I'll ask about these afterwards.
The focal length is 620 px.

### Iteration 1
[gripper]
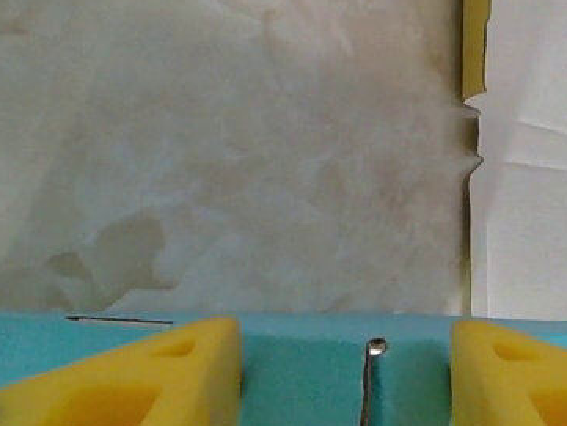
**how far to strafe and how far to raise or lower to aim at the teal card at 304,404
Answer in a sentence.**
Before approaching the teal card at 304,404, the arm must first move 0.6 cm to the left and 0.7 cm down.


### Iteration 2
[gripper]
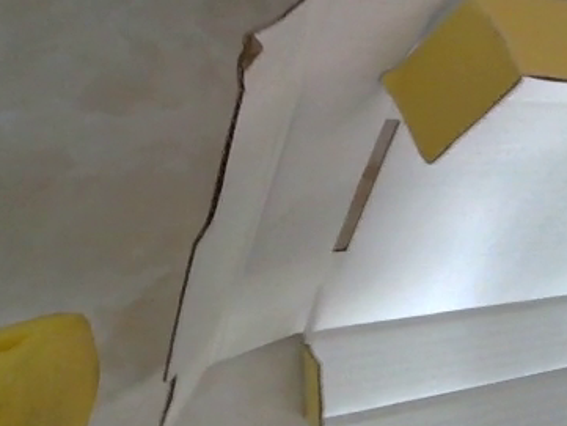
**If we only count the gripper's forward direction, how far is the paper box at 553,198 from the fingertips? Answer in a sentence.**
Ignoring sideways offset, the paper box at 553,198 is ahead of the fingertips along the gripper's pointing direction by 10.6 cm.

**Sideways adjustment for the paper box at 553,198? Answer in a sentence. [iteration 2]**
To be in line with the paper box at 553,198, the fingertips should slide 7.0 cm to the right.

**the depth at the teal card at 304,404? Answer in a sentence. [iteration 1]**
The teal card at 304,404 appears at a camera distance of 9.4 cm.

